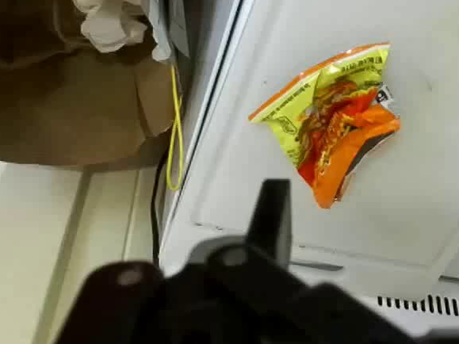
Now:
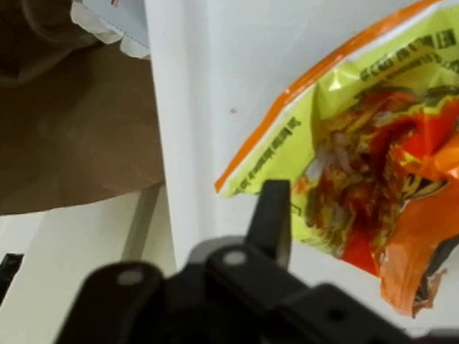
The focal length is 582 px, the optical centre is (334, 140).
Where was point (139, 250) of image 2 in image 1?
[80, 213]
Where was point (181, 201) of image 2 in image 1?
[214, 130]
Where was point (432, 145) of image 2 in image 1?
[361, 108]
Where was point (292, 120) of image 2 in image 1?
[306, 84]
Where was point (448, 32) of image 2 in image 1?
[379, 57]
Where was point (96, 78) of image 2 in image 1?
[66, 79]
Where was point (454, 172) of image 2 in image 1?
[369, 119]
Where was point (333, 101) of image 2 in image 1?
[324, 79]
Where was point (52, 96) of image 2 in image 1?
[32, 84]
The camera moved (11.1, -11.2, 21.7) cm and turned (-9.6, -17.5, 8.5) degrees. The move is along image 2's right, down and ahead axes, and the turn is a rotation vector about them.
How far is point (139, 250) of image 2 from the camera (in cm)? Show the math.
Match in image 1: (80, 213)
Lens distortion: small
Without the rotation = (80, 213) rotated by (9.6, 17.5, -8.5) degrees = (278, 134)
Parallax in x = 278 - 139 = 139 px
Pixels from centre = 278 - 334 = -56 px
Depth = (focal length * move right - pixels from centre * move ahead) / parallax = (582 * 11.1 - (-56) * 21.7) / 139 = (6460.2 - (-1215.2)) / 139 = 7675.4 / 139 = 55.2 cm
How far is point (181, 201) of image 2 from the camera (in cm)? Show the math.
Match in image 1: (214, 130)
Lens distortion: small
Without the rotation = (214, 130) rotated by (9.6, 17.5, -8.5) degrees = (385, 37)
Parallax in x = 385 - 181 = 204 px
Pixels from centre = 385 - 334 = 51 px
Depth = (focal length * move right - pixels from centre * move ahead) / parallax = (582 * 11.1 - 51 * 21.7) / 204 = (6460.2 - 1106.7) / 204 = 5353.5 / 204 = 26.2 cm
